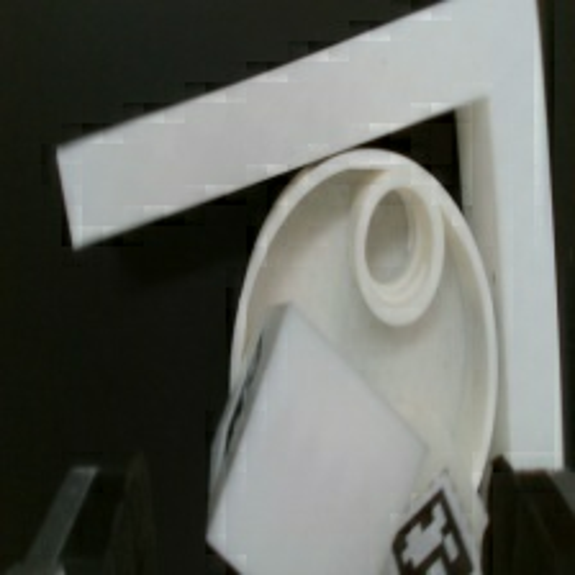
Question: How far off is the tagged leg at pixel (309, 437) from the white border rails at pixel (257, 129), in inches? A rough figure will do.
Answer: roughly 3 in

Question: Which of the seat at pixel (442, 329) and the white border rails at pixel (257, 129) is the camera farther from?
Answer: the seat

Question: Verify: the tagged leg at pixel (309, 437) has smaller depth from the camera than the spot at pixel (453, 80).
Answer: yes

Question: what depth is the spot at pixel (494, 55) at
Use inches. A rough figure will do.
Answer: roughly 6 in

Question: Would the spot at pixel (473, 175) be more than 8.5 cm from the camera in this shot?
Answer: yes

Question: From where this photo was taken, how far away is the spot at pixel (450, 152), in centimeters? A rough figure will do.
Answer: roughly 17 cm

